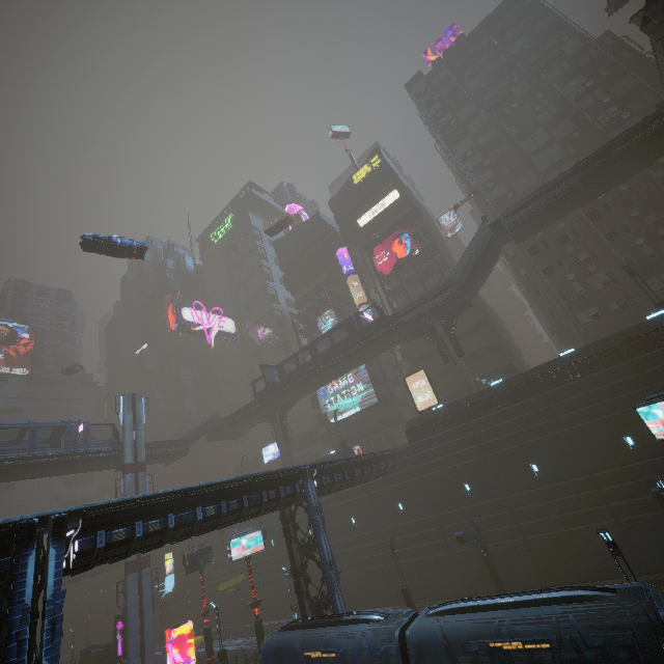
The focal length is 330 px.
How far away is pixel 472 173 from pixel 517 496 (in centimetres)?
3700

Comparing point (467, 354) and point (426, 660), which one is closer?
point (426, 660)

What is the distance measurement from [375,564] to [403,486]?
26.0 ft

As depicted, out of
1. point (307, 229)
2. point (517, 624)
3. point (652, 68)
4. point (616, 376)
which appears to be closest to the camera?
point (517, 624)

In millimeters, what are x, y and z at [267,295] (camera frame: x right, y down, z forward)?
(-14185, -8057, 72625)

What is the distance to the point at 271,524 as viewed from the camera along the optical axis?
130ft

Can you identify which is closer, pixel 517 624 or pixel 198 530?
pixel 198 530

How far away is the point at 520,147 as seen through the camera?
1558 inches

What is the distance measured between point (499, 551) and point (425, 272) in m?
30.5

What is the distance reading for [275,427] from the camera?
46031 mm

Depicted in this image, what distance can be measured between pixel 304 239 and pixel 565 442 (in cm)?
5139

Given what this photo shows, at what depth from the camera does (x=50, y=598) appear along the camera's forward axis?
10742 millimetres

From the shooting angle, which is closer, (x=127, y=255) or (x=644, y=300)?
(x=127, y=255)

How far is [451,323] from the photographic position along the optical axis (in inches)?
1361

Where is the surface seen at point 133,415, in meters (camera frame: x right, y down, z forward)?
(-22.78, 9.58, 38.06)

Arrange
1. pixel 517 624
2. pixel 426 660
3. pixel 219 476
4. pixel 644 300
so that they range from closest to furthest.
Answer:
1. pixel 426 660
2. pixel 517 624
3. pixel 644 300
4. pixel 219 476

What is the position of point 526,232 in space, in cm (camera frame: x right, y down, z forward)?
(1874, -955, 3198)

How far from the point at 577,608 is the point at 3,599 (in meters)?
27.8

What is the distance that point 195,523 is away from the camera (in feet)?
50.1

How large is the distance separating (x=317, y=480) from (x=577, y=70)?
168 feet

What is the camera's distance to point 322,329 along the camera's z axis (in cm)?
5234

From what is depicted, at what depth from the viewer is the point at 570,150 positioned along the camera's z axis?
37.8 meters

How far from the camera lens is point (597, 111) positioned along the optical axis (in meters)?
35.5
